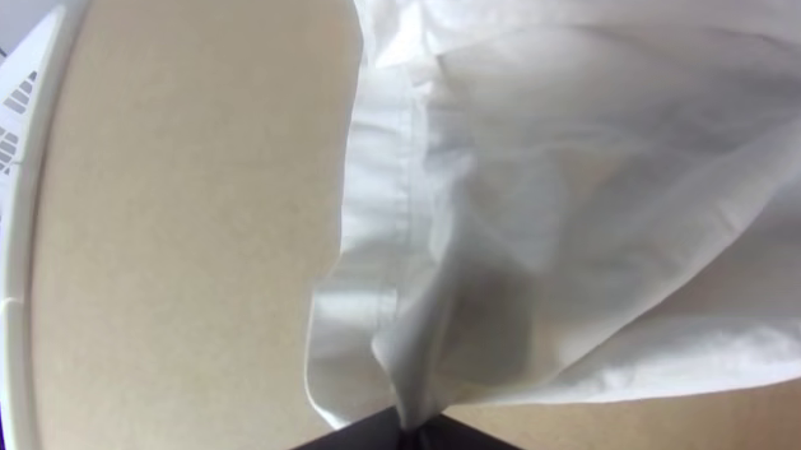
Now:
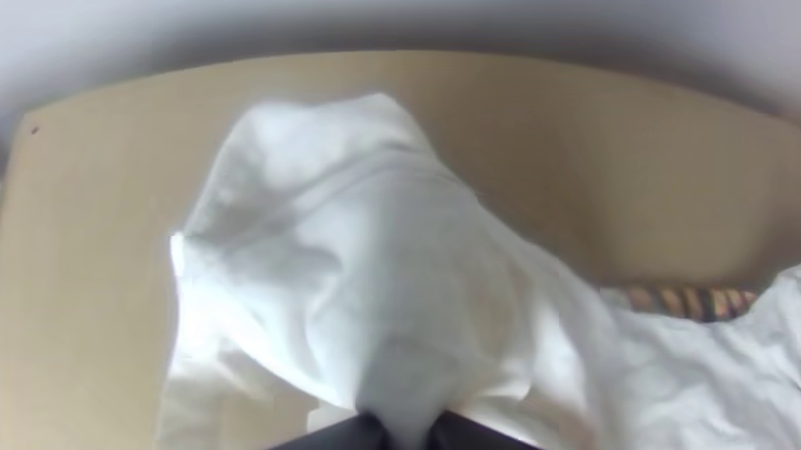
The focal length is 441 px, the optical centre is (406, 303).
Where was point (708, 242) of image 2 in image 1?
out of view
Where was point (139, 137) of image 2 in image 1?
out of view
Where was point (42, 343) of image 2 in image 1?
[118, 49]
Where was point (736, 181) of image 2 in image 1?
out of view
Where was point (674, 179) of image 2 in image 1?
out of view
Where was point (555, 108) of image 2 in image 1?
out of view
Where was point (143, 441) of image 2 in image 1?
[198, 54]
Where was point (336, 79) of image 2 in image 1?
out of view
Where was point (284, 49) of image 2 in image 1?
out of view
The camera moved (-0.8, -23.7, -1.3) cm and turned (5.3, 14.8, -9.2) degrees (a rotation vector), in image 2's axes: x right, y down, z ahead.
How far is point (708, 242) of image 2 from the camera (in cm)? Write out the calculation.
In image 1: out of view, so can't triangulate
Depth ≈ 29.8 cm
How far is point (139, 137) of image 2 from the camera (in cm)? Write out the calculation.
In image 1: out of view, so can't triangulate
Depth ≈ 25.8 cm
